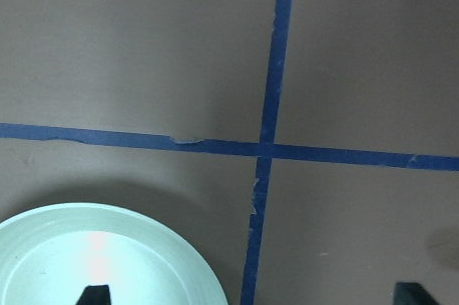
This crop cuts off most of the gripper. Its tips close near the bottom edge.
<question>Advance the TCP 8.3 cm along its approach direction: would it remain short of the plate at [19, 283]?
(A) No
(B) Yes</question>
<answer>(B) Yes</answer>
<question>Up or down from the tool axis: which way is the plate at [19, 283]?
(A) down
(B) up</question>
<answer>(A) down</answer>
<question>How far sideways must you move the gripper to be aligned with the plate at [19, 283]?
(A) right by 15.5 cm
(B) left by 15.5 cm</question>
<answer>(B) left by 15.5 cm</answer>
